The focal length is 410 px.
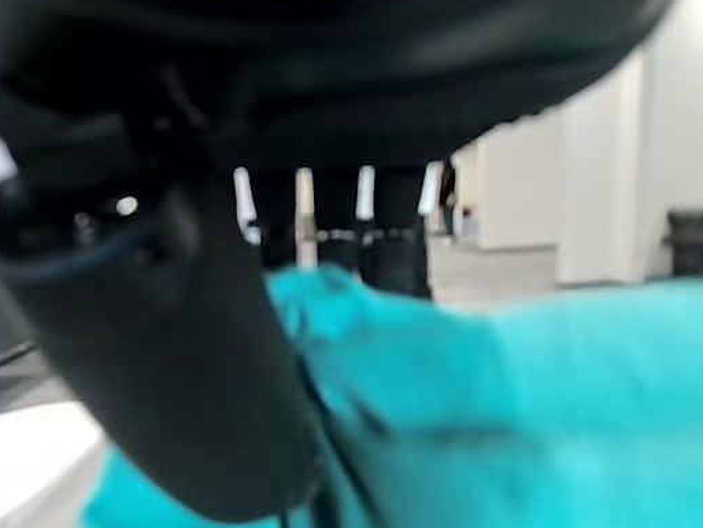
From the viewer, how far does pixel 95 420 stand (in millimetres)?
67

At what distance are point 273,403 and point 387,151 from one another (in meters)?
0.048

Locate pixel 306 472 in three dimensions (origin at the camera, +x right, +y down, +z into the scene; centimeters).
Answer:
(-0.9, 4.1, 8.1)

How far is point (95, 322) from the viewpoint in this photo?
0.054 metres

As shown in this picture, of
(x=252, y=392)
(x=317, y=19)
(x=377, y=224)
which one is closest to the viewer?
(x=317, y=19)

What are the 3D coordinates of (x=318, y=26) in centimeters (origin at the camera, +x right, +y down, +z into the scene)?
(-0.4, -2.8, 4.8)

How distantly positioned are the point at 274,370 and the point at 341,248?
5.6 centimetres

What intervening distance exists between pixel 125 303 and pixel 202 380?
0.017m

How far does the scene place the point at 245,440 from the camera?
0.071m

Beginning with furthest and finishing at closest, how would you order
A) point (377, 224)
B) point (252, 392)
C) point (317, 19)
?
point (377, 224) → point (252, 392) → point (317, 19)

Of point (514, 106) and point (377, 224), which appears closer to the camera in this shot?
point (514, 106)

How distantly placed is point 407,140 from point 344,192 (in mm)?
49

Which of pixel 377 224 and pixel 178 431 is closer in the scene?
pixel 178 431

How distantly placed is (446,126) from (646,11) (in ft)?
0.091

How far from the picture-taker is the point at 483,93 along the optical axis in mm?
61

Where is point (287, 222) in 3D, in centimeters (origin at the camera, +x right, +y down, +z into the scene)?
(-1.9, -1.2, 12.3)

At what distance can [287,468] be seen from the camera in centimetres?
7.8

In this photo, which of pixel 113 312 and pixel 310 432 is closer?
pixel 113 312

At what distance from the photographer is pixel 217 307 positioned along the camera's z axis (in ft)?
0.197

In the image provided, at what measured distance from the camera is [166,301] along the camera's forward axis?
0.181 feet

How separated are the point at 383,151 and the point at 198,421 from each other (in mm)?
54

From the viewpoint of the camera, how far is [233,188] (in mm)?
61

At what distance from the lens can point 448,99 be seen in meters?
0.060
